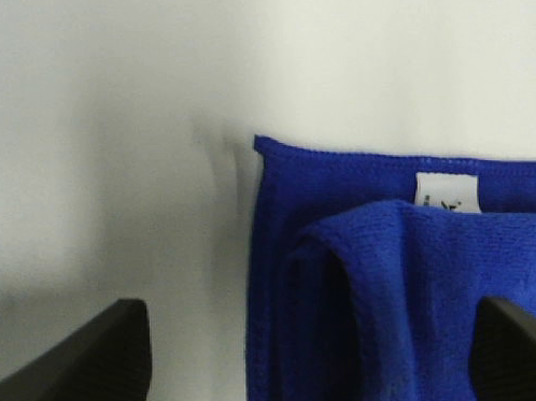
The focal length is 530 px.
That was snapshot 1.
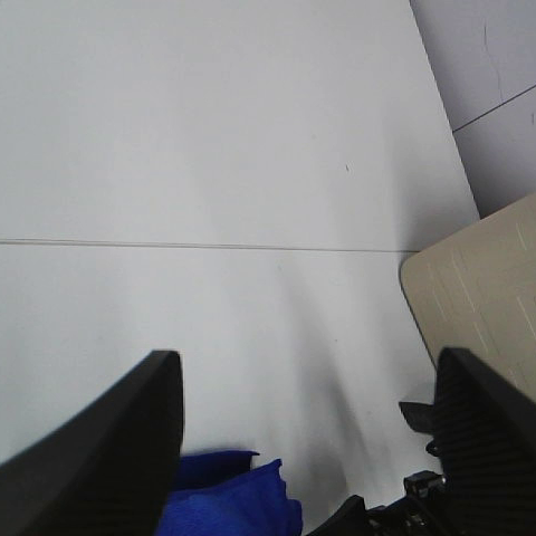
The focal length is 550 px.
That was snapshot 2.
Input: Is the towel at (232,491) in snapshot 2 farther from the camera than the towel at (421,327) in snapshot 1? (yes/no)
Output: Yes.
